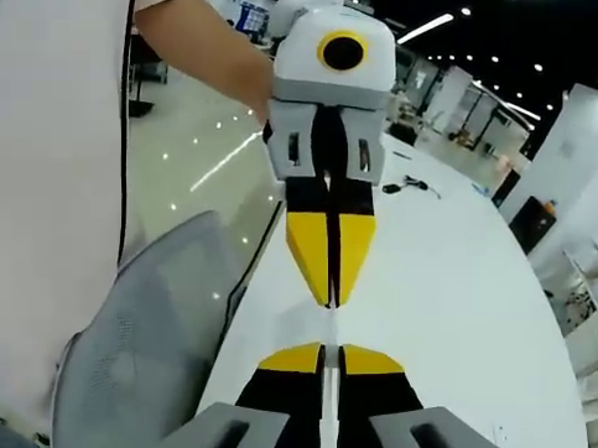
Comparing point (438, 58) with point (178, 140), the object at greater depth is point (438, 58).
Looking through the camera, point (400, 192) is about 0.96 m away.
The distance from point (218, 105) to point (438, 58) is 5.09 m.
